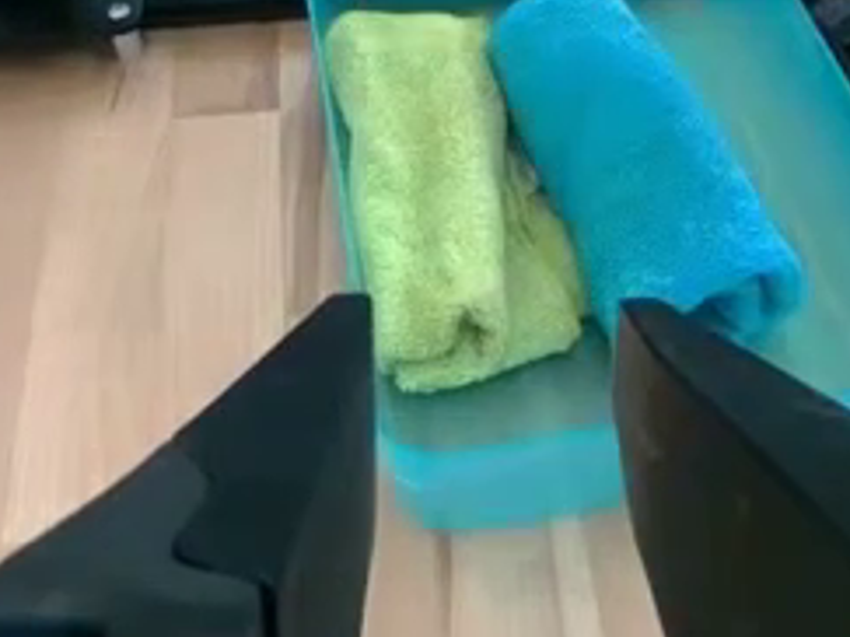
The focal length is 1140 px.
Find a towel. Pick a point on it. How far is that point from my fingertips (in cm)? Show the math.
Where the fingertips would meet: pixel (476, 373), depth ≈ 10.9 cm
Towel: pixel (683, 246), depth ≈ 37.1 cm
Ahead = object depth - fingertip depth = 37.1 - 10.9 = 26.2 cm
Right of the fingertips ≈ 9.3 cm
Down from the fingertips ≈ 0.3 cm
Distance = sqrt(ahead^2 + right^2 + down^2) = sqrt(26.2^2 + 9.3^2 + 0.3^2) = 27.8 cm
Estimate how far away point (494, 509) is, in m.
0.36
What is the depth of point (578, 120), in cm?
41.8
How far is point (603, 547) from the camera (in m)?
0.36
